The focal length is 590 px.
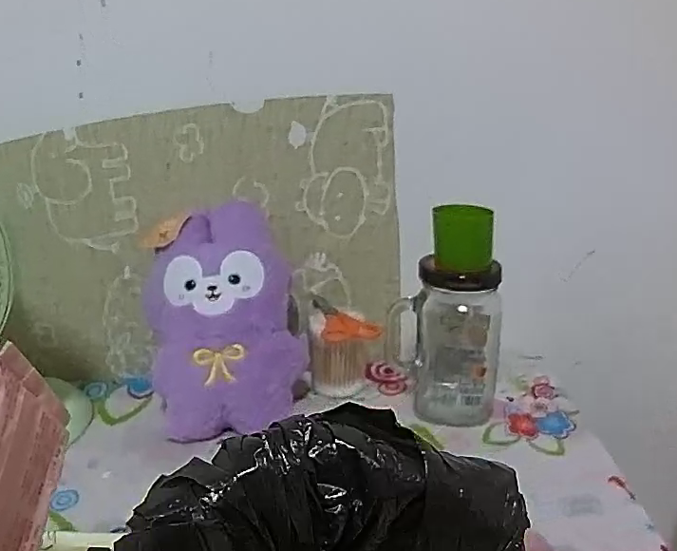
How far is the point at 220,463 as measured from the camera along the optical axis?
0.333 feet

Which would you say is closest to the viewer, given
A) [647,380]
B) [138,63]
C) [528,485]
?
[528,485]

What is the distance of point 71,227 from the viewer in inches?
22.26

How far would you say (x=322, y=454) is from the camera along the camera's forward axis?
10.2 centimetres

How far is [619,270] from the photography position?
631 millimetres

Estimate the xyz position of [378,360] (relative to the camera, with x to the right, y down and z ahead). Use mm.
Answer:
(41, 86, 598)

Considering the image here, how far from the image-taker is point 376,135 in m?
0.572

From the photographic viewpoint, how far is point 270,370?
492mm

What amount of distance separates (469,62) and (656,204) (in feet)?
0.879

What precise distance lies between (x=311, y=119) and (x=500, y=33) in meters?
0.216

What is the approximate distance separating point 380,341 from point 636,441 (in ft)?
1.342

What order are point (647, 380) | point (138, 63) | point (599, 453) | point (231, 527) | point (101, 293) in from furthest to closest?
1. point (647, 380)
2. point (101, 293)
3. point (138, 63)
4. point (599, 453)
5. point (231, 527)

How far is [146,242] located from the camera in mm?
543

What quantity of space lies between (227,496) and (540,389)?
0.526 meters

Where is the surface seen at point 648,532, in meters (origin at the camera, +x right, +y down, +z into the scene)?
(0.241, 0.169, 0.363)

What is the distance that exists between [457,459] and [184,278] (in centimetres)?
42.8

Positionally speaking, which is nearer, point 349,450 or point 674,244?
point 349,450

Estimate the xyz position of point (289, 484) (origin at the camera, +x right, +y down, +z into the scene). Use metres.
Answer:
(-0.008, 0.036, 0.098)

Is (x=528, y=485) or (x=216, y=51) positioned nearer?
(x=528, y=485)

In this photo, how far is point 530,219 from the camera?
0.608 meters

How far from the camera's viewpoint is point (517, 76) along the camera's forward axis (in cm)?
56.2

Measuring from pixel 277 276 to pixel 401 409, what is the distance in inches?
6.54

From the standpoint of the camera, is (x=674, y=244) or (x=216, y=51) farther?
(x=674, y=244)
